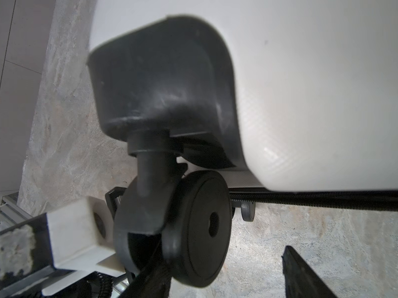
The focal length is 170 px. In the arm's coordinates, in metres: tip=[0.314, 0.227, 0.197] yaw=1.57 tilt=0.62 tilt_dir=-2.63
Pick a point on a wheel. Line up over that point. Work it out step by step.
Wheel: pixel (200, 231)
Where the gripper would land: (224, 252)
Offset right in the image ~ -0.007 m
Offset up in the image ~ 0.015 m
Image right, in the arm's axes = (cos(yaw), sin(yaw)) = (cos(1.57), sin(1.57)) = (0.001, 1.000)
Image up, in the arm's axes = (-sin(yaw), cos(yaw)) = (-1.000, 0.001)
Move = offset right * image right + offset up * image up = -0.007 * (0.001, 1.000) + 0.015 * (-1.000, 0.001) = (-0.015, -0.007) m
Goal = tip + move = (0.314, 0.227) + (-0.015, -0.007) = (0.299, 0.220) m
Distance to move = sqrt((-0.015)**2 + (-0.007)**2) = 0.017 m
Lined up to begin with (within 0.02 m)? 0.017 < 0.02, so yes
